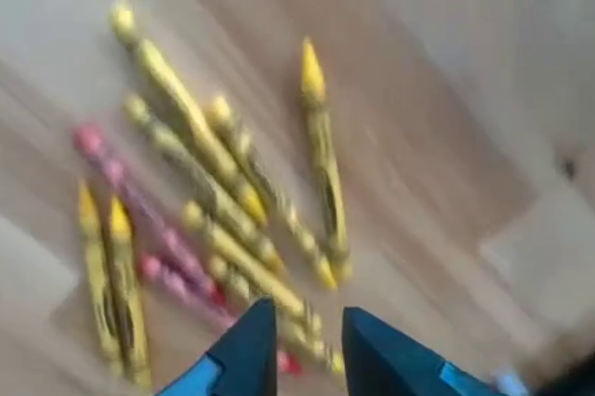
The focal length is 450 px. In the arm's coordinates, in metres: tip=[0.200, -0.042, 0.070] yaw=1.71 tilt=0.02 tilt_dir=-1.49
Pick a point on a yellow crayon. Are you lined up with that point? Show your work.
Yellow crayon: pixel (214, 197)
Going straight down, the gripper lands at: (306, 218)
Offset right in the image ~ -0.039 m
Offset up in the image ~ 0.011 m
Image right, in the arm's axes = (cos(yaw), sin(yaw)) = (cos(1.71), sin(1.71)) = (-0.139, 0.990)
Image up, in the arm's axes = (-sin(yaw), cos(yaw)) = (-0.990, -0.139)
Move = offset right * image right + offset up * image up = -0.039 * (-0.139, 0.990) + 0.011 * (-0.990, -0.139) = (-0.005, -0.040) m
Goal = tip + move = (0.200, -0.042) + (-0.005, -0.040) = (0.195, -0.082) m
Length of the move = sqrt((-0.005)**2 + (-0.040)**2) = 0.040 m
Lined up (within 0.02 m)? 0.040 >= 0.02, so no
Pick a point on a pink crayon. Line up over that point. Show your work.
Pink crayon: pixel (89, 141)
Going straight down, the gripper lands at: (306, 218)
Offset right in the image ~ -0.087 m
Offset up in the image ~ 0.033 m
Image right, in the arm's axes = (cos(yaw), sin(yaw)) = (cos(1.71), sin(1.71)) = (-0.139, 0.990)
Image up, in the arm's axes = (-sin(yaw), cos(yaw)) = (-0.990, -0.139)
Move = offset right * image right + offset up * image up = -0.087 * (-0.139, 0.990) + 0.033 * (-0.990, -0.139) = (-0.021, -0.091) m
Goal = tip + move = (0.200, -0.042) + (-0.021, -0.091) = (0.179, -0.133) m
Length of the move = sqrt((-0.021)**2 + (-0.091)**2) = 0.093 m
Lined up before the move (within 0.02 m)? 0.093 >= 0.02, so no
